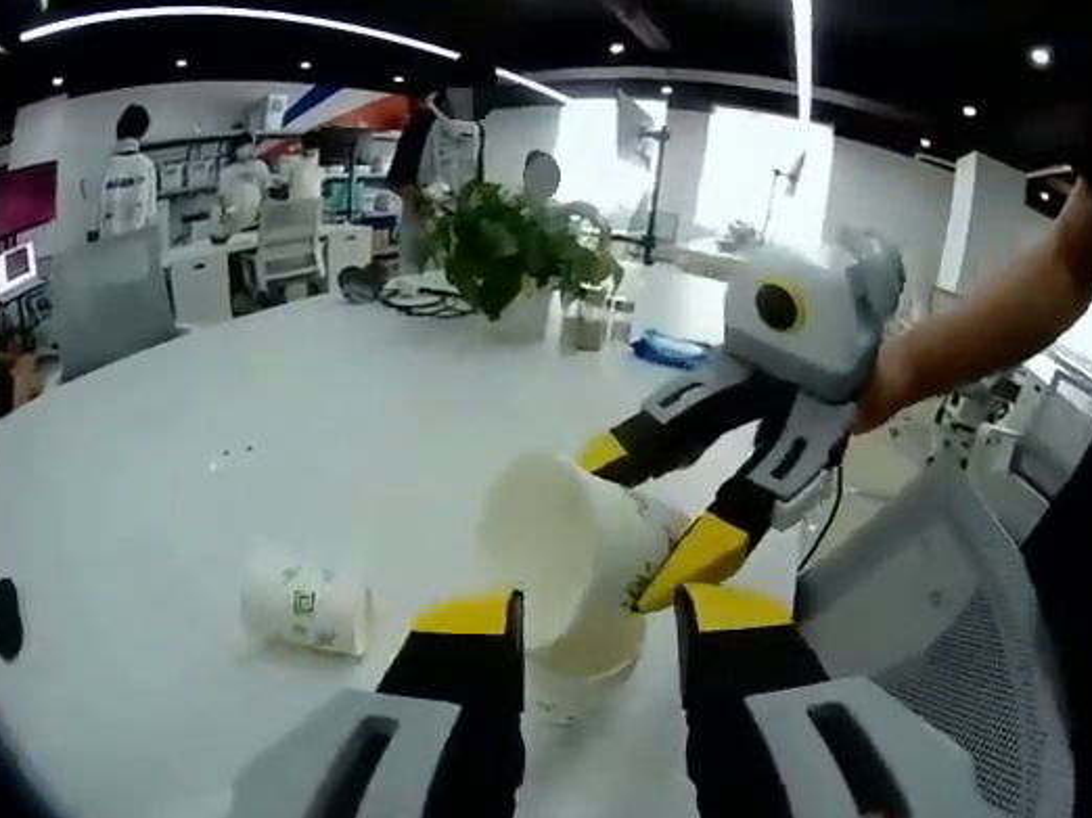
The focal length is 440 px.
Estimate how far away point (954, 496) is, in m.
0.253
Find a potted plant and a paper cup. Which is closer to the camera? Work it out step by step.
Potted plant: at (509, 247), depth ≈ 73.1 cm
Paper cup: at (300, 603), depth ≈ 21.2 cm
Compare the depths: 21.2 < 73.1
Closer to the camera: paper cup
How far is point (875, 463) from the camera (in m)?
2.196
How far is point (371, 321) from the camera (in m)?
0.892
